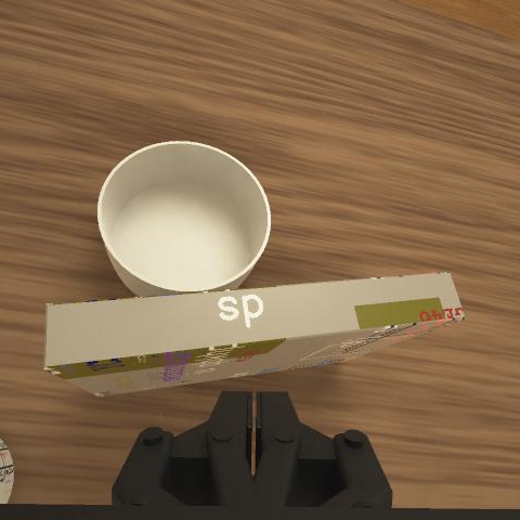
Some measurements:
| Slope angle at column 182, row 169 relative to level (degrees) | 88 |
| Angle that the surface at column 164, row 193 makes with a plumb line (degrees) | 90 |
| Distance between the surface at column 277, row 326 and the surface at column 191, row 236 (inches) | 7 |
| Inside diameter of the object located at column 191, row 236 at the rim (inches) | 4 |
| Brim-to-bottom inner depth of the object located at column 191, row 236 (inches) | 2 |
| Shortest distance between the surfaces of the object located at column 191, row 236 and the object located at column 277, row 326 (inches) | 1 |
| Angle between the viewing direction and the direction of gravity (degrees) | 26 |
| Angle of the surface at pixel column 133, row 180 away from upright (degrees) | 2 |
